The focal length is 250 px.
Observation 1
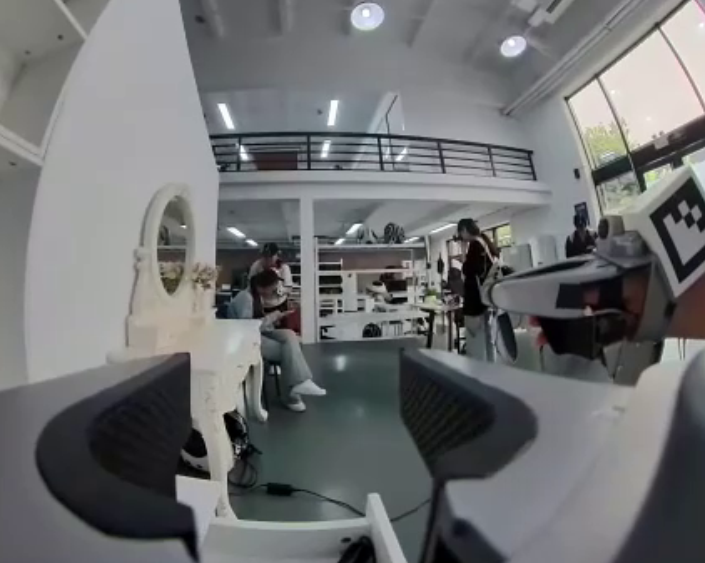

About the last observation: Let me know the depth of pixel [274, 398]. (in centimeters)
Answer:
215 cm
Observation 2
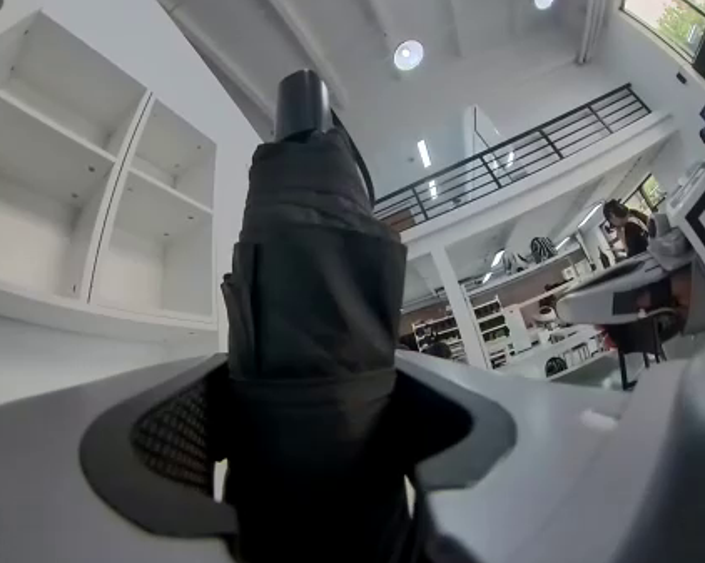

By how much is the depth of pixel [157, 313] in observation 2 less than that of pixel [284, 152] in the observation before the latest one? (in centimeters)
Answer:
351 cm
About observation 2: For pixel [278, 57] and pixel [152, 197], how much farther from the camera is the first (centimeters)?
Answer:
295 cm
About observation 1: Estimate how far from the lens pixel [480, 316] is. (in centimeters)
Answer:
220 cm
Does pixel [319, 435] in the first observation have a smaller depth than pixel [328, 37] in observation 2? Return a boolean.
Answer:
true
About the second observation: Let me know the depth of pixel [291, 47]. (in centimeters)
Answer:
331 cm
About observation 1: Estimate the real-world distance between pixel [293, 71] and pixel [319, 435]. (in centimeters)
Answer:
570 cm
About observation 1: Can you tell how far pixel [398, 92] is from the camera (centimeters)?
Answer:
442 cm
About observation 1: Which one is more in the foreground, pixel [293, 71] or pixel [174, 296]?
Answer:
pixel [174, 296]
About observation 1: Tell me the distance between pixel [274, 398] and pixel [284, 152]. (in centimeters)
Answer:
380 cm
